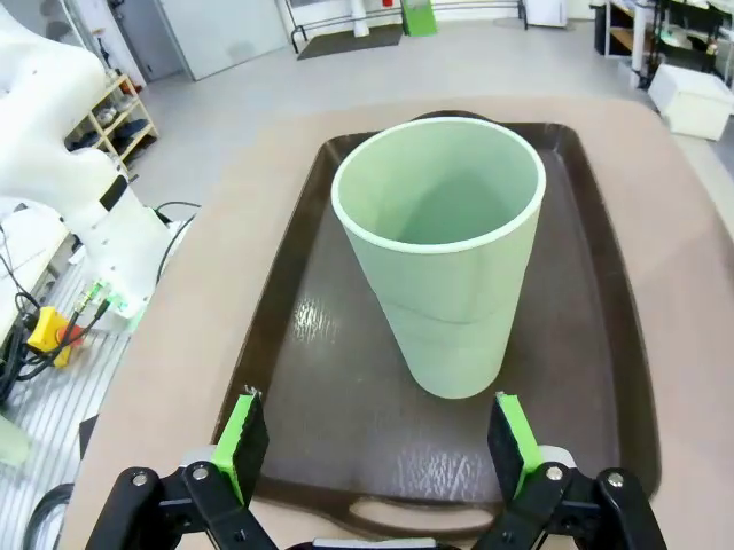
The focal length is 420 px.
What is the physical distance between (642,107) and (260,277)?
533 millimetres

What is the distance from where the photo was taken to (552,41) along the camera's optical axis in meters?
2.543

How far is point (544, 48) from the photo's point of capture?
2481mm

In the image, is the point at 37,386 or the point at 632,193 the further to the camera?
the point at 37,386

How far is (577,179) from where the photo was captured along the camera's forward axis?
1.190ft

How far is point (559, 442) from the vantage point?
0.231 m

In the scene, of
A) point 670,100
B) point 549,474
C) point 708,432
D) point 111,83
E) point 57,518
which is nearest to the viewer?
point 549,474

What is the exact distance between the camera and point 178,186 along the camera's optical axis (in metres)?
2.246

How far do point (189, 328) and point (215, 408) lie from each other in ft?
0.309

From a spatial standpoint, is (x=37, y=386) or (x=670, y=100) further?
(x=670, y=100)

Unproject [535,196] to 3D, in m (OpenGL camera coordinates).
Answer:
(0.061, 0.033, -0.145)

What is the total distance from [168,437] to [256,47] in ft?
12.790

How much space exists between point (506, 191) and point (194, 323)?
0.983 ft

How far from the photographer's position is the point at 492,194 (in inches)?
7.93

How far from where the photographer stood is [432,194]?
0.220 m

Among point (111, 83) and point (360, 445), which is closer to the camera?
point (360, 445)

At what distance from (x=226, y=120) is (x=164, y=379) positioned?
2.740m

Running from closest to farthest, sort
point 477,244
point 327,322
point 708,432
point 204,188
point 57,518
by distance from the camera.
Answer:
point 477,244, point 708,432, point 327,322, point 57,518, point 204,188

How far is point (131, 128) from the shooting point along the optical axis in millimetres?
2655

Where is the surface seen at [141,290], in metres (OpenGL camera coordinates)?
(-0.350, -0.007, -0.568)

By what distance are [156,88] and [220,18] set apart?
1281 mm

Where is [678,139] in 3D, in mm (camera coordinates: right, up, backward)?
(1594, 763, -1648)

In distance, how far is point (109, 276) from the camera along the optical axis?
538 mm
